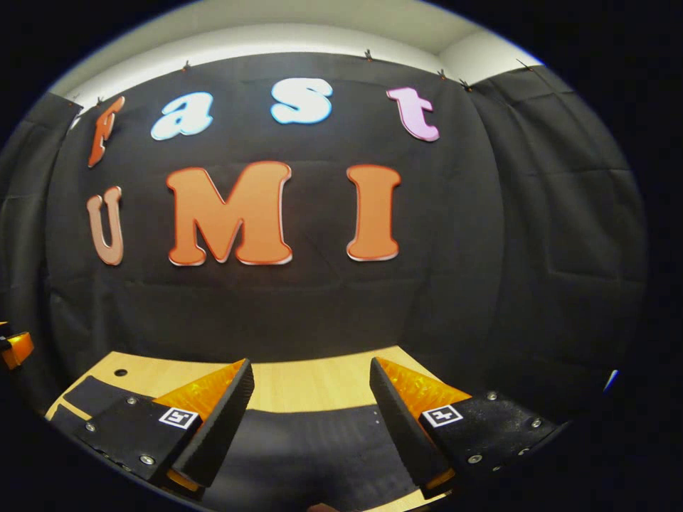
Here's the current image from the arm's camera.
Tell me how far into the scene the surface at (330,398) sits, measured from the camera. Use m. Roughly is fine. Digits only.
0.51
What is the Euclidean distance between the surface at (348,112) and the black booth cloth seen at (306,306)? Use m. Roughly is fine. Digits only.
0.76
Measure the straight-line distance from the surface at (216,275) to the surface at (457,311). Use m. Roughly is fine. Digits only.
0.95
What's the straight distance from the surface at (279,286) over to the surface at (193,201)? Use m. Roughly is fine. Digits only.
0.40
